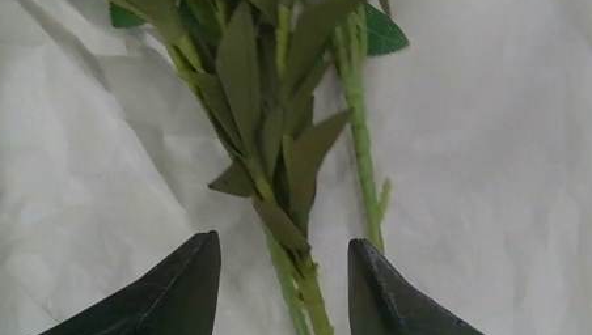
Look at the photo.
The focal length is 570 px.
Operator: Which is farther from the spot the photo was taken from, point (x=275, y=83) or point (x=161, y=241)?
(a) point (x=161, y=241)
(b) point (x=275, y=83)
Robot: (a)
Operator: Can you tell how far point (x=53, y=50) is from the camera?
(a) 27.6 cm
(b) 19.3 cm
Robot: (b)
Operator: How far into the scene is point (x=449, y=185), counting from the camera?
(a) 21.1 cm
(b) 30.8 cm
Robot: (a)
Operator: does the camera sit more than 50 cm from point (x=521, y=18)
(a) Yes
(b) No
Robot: (b)
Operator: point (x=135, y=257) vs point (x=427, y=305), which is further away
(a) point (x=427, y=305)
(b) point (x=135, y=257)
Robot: (b)
